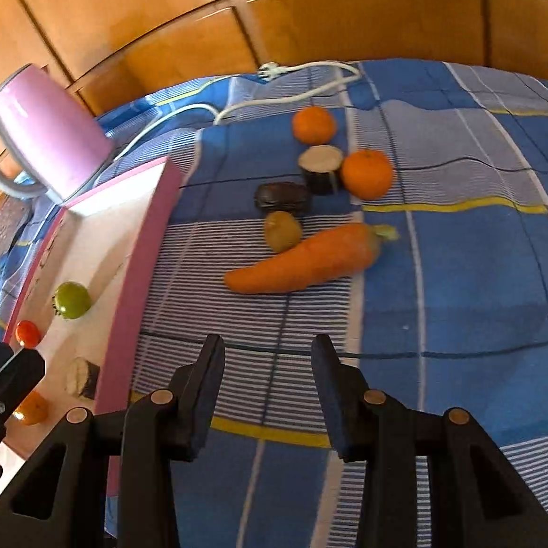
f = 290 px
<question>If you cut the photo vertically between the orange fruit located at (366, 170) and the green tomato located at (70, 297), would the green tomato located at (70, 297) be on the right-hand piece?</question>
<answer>no</answer>
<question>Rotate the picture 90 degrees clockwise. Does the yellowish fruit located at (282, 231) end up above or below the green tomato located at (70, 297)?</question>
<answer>below</answer>
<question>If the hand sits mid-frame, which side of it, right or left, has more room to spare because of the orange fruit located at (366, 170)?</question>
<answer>left</answer>
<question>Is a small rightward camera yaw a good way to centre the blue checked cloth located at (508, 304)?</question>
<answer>yes</answer>
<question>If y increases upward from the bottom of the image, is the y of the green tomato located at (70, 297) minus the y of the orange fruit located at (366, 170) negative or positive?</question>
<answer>negative</answer>
